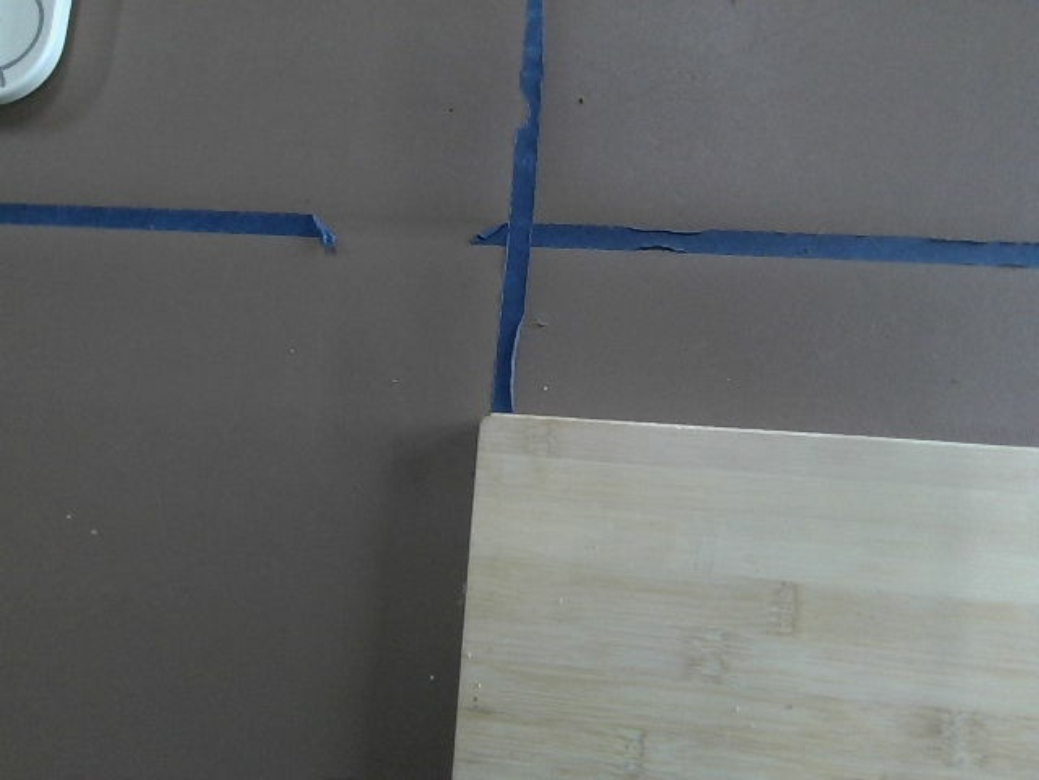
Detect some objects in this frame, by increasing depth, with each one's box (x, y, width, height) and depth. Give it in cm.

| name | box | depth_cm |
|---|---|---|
| bamboo cutting board | [455, 416, 584, 364] | 27.7 |
| blue tape | [474, 224, 565, 44] | 31.4 |
| blue tape | [492, 0, 52, 413] | 31.5 |
| blue tape | [0, 203, 338, 46] | 32.9 |
| white plastic object | [0, 0, 71, 104] | 34.8 |

